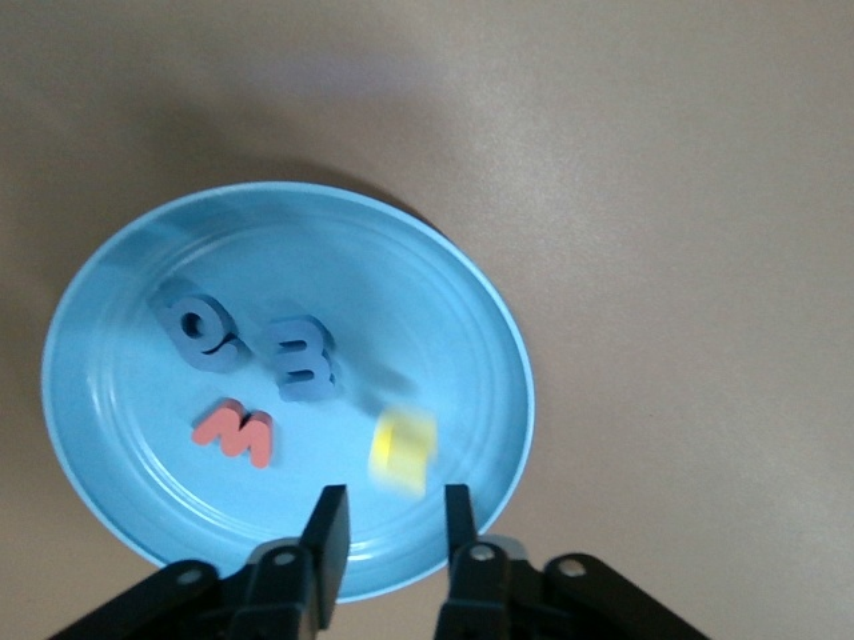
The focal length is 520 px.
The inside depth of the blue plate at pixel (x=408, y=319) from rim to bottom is 0.7 inches.
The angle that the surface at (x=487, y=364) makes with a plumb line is 69°.
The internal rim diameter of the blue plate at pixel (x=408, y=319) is 7.3 inches.
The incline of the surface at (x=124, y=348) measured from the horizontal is 21°.
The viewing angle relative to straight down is 20°.
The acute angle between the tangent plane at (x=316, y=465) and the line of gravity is 89°.
